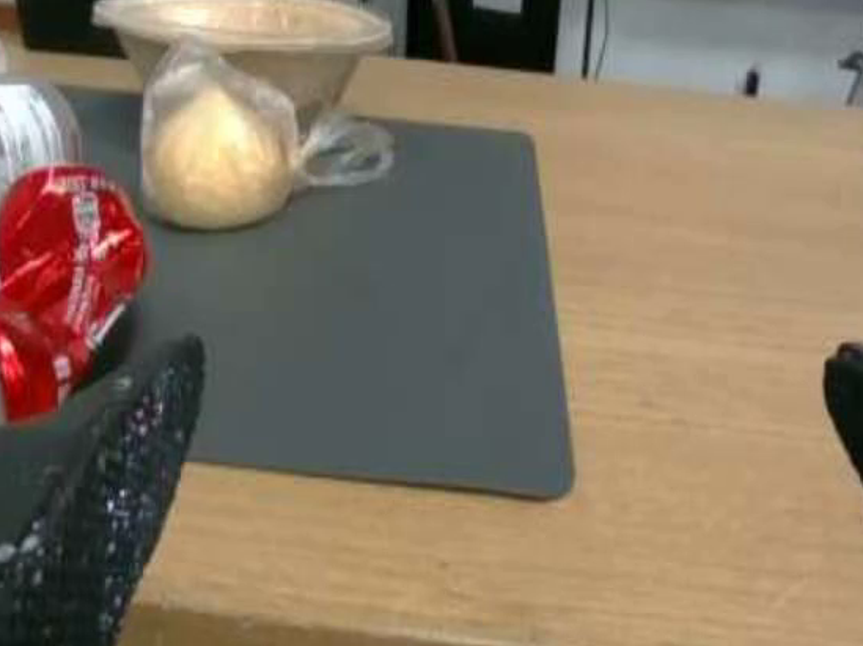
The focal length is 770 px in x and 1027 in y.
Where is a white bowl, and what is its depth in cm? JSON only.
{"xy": [321, 54], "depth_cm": 46.5}
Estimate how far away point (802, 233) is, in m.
0.473
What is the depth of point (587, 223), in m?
0.460
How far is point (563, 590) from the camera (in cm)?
22.3
